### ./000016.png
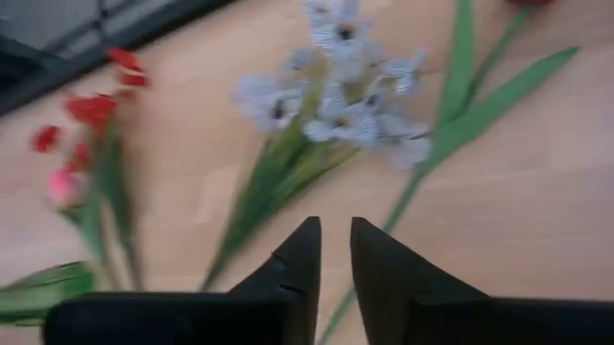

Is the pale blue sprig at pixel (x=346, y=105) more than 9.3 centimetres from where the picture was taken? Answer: Yes.
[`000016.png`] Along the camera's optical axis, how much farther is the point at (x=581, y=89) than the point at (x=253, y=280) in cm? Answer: 13.4
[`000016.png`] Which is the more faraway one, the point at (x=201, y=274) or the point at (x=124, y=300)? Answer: point at (x=201, y=274)
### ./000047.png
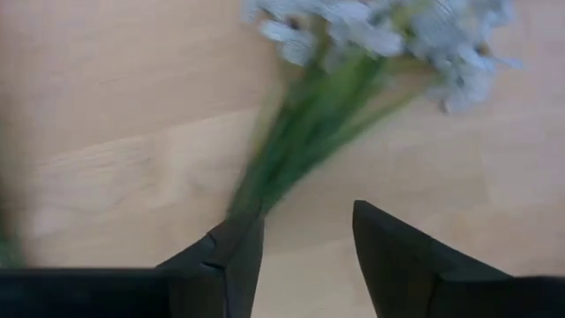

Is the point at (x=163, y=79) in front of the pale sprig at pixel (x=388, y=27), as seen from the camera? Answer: No.
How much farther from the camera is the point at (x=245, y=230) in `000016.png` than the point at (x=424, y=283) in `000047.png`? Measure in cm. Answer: 20.7
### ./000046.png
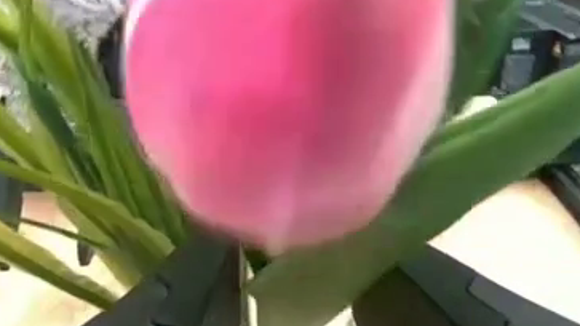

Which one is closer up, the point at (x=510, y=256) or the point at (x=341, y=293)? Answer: point at (x=341, y=293)
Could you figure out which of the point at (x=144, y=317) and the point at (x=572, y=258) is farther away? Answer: point at (x=572, y=258)
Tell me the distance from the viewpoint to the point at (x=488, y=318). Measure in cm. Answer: 6.7
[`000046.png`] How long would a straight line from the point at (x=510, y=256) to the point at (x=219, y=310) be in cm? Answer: 41.4
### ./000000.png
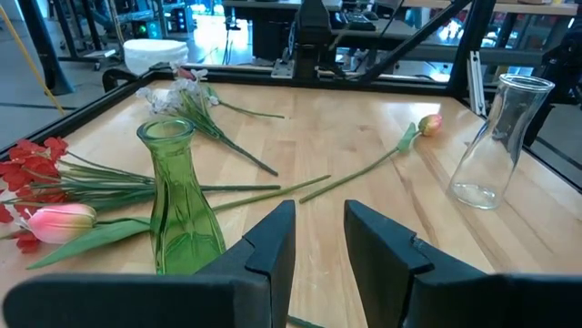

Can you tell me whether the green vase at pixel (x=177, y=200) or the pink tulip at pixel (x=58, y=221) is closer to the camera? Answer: green vase
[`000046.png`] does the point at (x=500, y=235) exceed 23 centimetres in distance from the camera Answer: Yes.
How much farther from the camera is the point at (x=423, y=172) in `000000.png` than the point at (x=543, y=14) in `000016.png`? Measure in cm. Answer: 19.9
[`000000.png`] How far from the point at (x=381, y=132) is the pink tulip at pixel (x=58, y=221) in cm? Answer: 45.6
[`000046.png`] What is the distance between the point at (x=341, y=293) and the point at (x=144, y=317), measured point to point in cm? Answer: 3.8
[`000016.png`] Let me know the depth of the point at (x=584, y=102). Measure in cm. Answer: 19.5
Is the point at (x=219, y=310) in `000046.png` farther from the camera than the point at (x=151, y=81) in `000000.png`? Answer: No.
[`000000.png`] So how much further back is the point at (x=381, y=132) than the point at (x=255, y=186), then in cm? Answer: 16.1
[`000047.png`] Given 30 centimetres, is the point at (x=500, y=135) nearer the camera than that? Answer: Yes.
